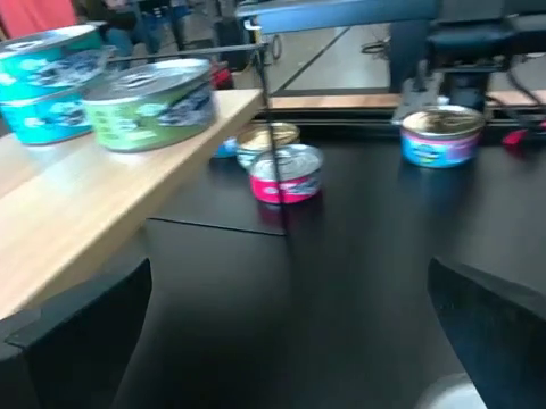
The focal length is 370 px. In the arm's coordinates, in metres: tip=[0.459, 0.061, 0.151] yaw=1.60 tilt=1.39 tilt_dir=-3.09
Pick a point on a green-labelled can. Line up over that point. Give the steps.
Green-labelled can: pixel (147, 105)
Where the gripper would land: below the image
Gap right in the image ~ -0.071 m
Gap up in the image ~ 0.129 m
Image right, in the arm's axes = (cos(yaw), sin(yaw)) = (cos(1.60), sin(1.60)) = (-0.029, 1.000)
Image up, in the arm's axes = (-sin(yaw), cos(yaw)) = (-1.000, -0.029)
Move = gap right * image right + gap up * image up = -0.071 * (-0.029, 1.000) + 0.129 * (-1.000, -0.029) = (-0.127, -0.075) m
Target = tip + move = (0.459, 0.061) + (-0.127, -0.075) = (0.332, -0.014) m
Length of the move = sqrt((-0.127)**2 + (-0.075)**2) = 0.147 m
Lined up to begin with (within 0.02 m)? 0.147 >= 0.02, so no
